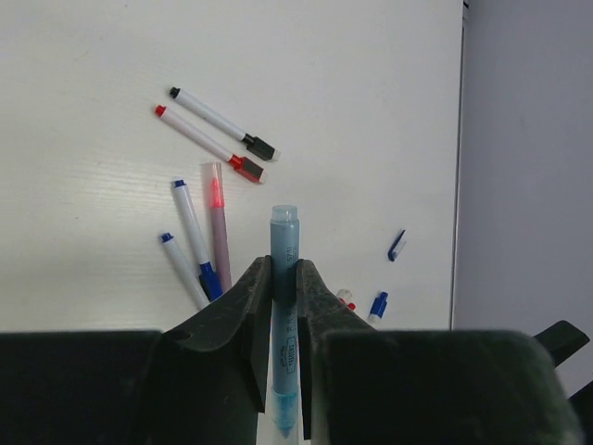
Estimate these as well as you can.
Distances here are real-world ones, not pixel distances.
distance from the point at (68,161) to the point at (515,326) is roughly 63.8cm
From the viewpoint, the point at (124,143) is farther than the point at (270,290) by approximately 13.0cm.
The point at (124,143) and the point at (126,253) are 8.2cm apart.
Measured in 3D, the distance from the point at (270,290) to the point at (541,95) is 63.4cm.
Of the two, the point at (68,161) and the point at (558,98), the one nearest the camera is the point at (68,161).
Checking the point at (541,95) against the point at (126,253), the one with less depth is the point at (126,253).
